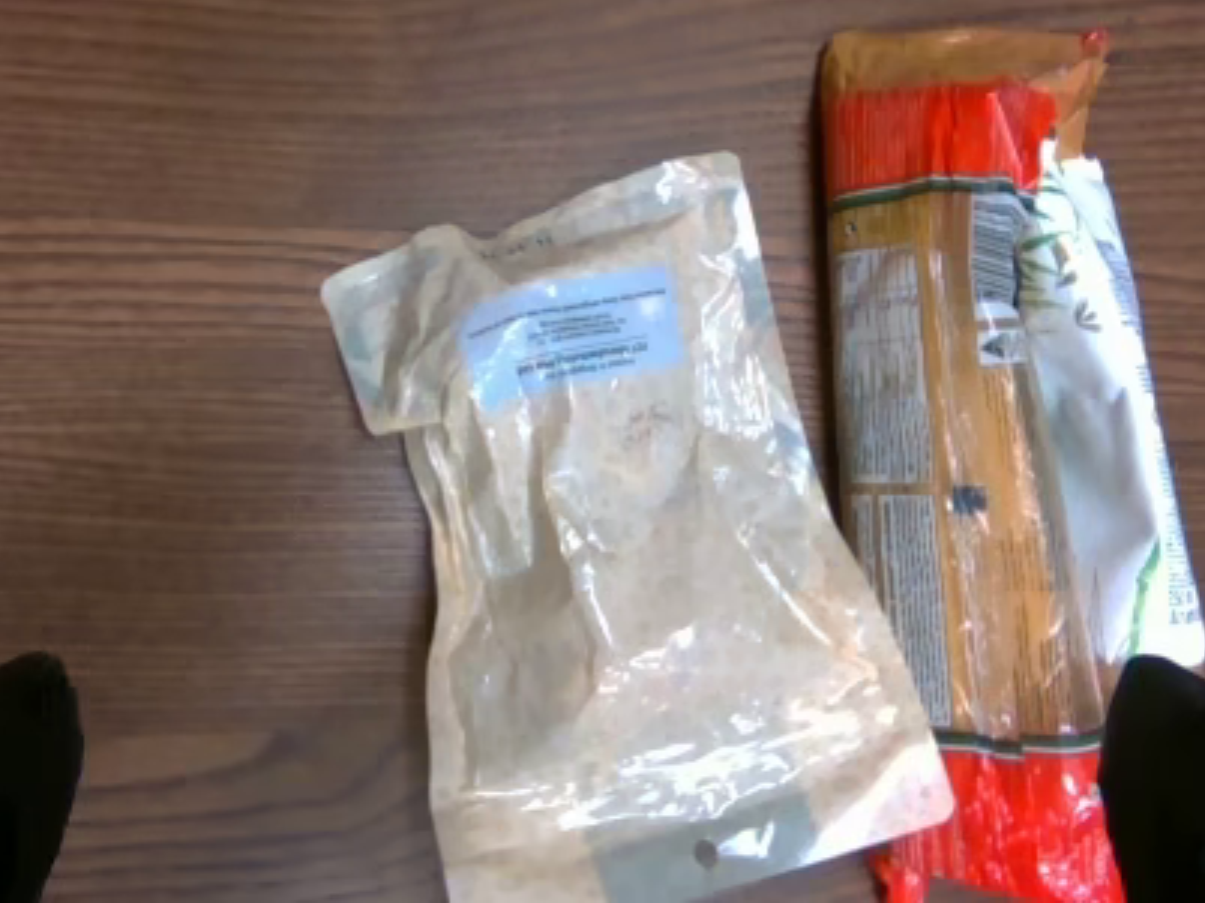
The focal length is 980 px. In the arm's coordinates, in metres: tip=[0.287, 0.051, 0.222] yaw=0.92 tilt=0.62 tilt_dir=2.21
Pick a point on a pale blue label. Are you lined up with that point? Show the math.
Pale blue label: pixel (565, 331)
Where the gripper would land if lowered vertically: (434, 565)
Gap right in the picture ~ 0.037 m
Gap up in the picture ~ 0.073 m
Picture right, in the arm's axes = (cos(yaw), sin(yaw)) = (cos(0.92), sin(0.92)) = (0.606, 0.796)
Picture up, in the arm's axes = (-sin(yaw), cos(yaw)) = (-0.796, 0.606)
Move = gap right * picture right + gap up * picture up = 0.037 * (0.606, 0.796) + 0.073 * (-0.796, 0.606) = (-0.036, 0.074) m
Goal = tip + move = (0.287, 0.051) + (-0.036, 0.074) = (0.251, 0.125) m
Distance to move = sqrt((-0.036)**2 + 0.074**2) = 0.082 m
Lined up (within 0.02 m)? 0.082 >= 0.02, so no
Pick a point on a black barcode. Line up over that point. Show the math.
Black barcode: pixel (999, 214)
Where the gripper would land if lowered vertically: (434, 565)
Gap right in the picture ~ 0.173 m
Gap up in the picture ~ 0.113 m
Picture right, in the arm's axes = (cos(yaw), sin(yaw)) = (cos(0.92), sin(0.92)) = (0.606, 0.796)
Picture up, in the arm's axes = (-sin(yaw), cos(yaw)) = (-0.796, 0.606)
Move = gap right * picture right + gap up * picture up = 0.173 * (0.606, 0.796) + 0.113 * (-0.796, 0.606) = (0.015, 0.206) m
Goal = tip + move = (0.287, 0.051) + (0.015, 0.206) = (0.302, 0.257) m
Distance to move = sqrt(0.015**2 + 0.206**2) = 0.207 m
Lined up already (within 0.02 m)? 0.207 >= 0.02, so no
